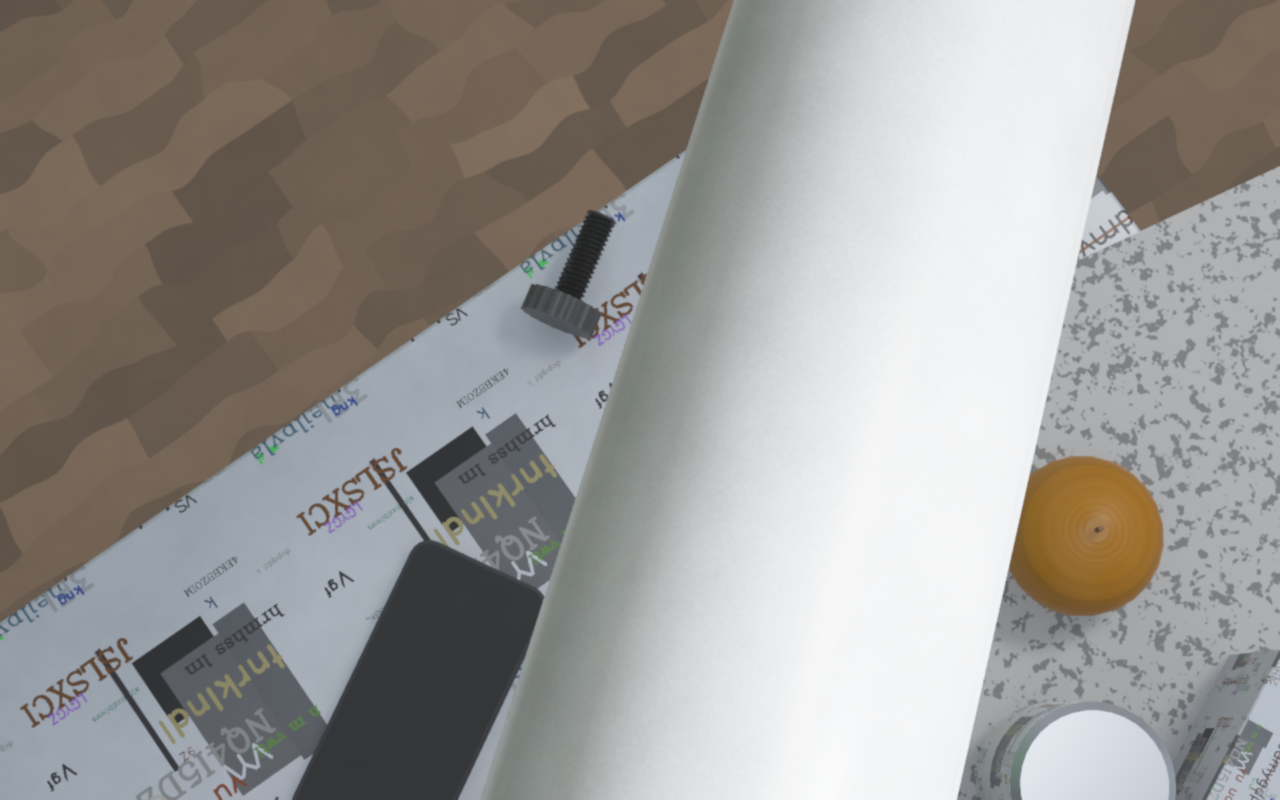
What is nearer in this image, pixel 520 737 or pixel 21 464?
pixel 520 737

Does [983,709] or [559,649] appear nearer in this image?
[559,649]

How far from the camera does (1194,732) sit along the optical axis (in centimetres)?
110.1

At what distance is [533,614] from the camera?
3.649ft

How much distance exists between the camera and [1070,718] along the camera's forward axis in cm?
100.5

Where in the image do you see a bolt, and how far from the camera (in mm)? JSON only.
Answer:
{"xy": [573, 283], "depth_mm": 1119}

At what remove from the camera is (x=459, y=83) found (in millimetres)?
1851

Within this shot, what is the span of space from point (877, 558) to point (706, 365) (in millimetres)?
48

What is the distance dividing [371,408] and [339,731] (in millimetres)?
161

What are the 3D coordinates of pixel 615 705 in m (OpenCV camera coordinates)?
(-0.004, 0.051, 0.380)

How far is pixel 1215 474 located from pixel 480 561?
1.214ft

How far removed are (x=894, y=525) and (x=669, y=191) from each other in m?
0.768

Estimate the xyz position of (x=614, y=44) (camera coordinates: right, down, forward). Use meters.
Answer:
(-0.021, -0.292, 1.856)

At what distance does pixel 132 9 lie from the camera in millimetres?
1858

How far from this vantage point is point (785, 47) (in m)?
0.441

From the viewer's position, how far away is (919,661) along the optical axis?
38.9 centimetres

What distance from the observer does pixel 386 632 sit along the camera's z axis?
1111mm

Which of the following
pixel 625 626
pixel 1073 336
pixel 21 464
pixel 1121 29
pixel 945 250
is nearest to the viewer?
pixel 625 626
